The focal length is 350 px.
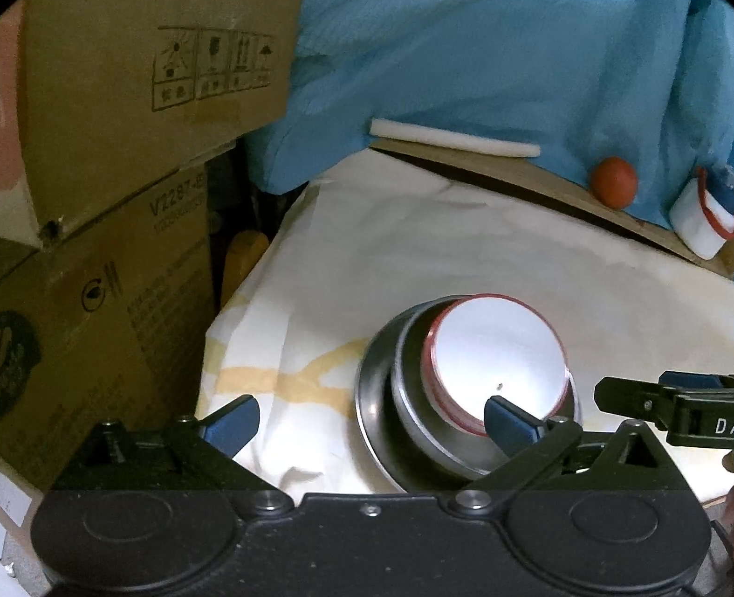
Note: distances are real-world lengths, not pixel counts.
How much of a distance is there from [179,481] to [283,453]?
0.128 m

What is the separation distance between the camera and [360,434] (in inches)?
7.98

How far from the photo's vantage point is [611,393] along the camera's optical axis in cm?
15.2

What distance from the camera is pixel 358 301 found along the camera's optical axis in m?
0.322

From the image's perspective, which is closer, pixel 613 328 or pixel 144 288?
pixel 144 288

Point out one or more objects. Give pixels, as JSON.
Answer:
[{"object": "steel bowl", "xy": [415, 414]}, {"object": "steel plate", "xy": [368, 405]}]

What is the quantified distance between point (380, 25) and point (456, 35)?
18.7cm

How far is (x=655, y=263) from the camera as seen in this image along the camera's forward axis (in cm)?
43.4

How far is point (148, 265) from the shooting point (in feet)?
0.532

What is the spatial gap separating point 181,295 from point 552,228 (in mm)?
465

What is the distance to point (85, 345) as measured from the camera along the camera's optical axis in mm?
121

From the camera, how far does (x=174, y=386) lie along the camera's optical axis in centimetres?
21.5

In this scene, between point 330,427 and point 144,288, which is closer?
point 144,288

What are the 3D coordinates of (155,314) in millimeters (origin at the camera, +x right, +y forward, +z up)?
(-125, 179, -8)

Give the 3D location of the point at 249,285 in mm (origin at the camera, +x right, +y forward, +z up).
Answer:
(-82, 234, 10)

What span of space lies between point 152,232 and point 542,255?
424mm

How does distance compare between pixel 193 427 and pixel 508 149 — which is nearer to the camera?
pixel 193 427

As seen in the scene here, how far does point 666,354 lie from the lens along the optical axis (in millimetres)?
330
